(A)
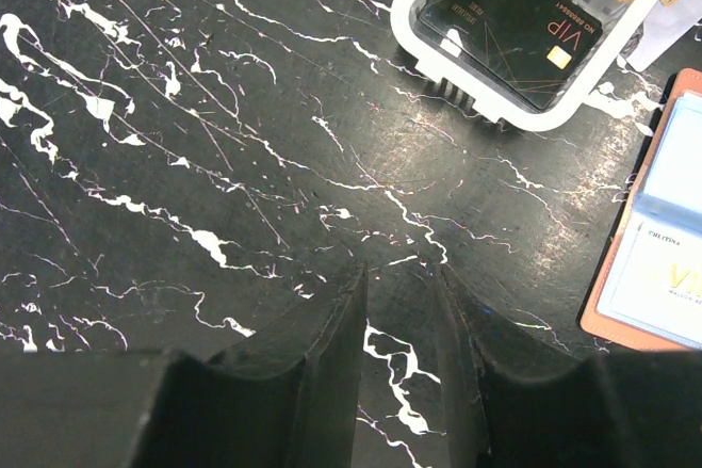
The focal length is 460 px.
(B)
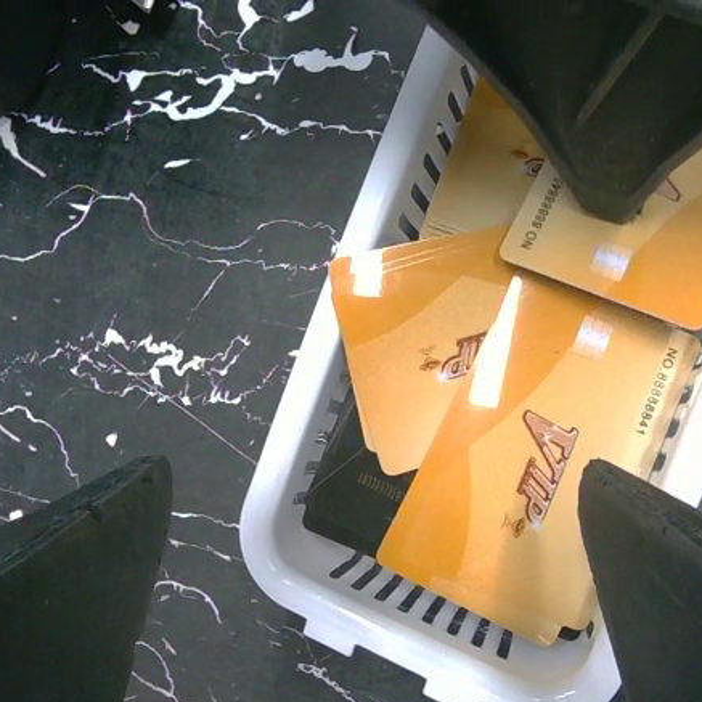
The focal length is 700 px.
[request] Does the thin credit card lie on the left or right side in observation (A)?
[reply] right
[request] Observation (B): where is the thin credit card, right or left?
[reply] right
